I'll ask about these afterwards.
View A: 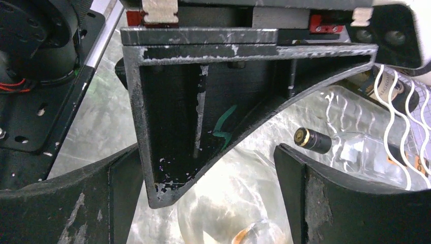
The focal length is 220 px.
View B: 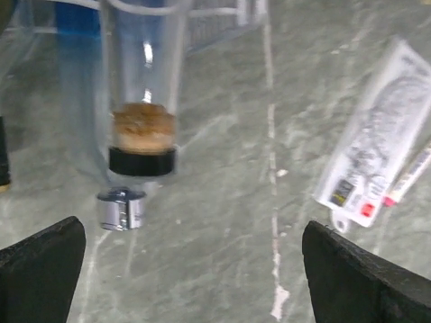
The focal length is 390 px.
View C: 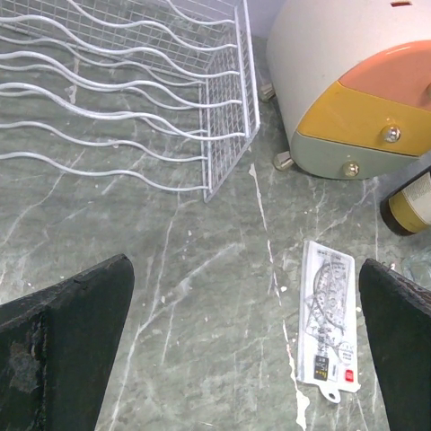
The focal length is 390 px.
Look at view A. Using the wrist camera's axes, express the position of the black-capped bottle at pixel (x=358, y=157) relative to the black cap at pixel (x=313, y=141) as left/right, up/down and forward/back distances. 90 mm to the right, 30 mm down, 40 mm forward.
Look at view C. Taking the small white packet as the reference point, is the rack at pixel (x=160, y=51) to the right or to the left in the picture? Left.
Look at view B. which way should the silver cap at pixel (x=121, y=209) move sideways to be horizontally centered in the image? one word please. Right.
